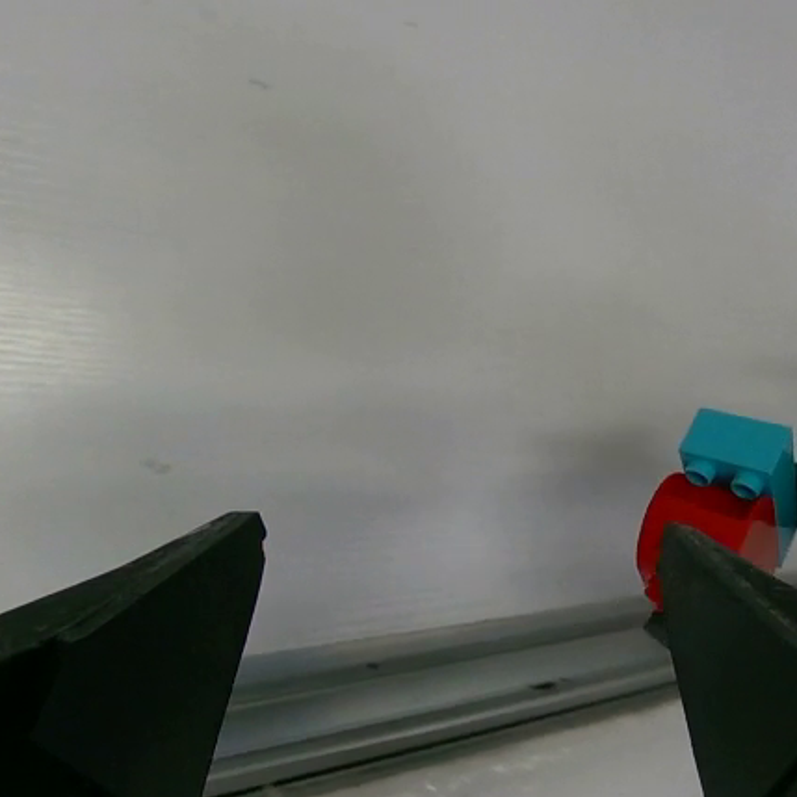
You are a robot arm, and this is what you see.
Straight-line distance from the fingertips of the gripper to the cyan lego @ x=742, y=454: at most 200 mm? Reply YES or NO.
YES
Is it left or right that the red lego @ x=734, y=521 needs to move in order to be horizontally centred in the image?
left
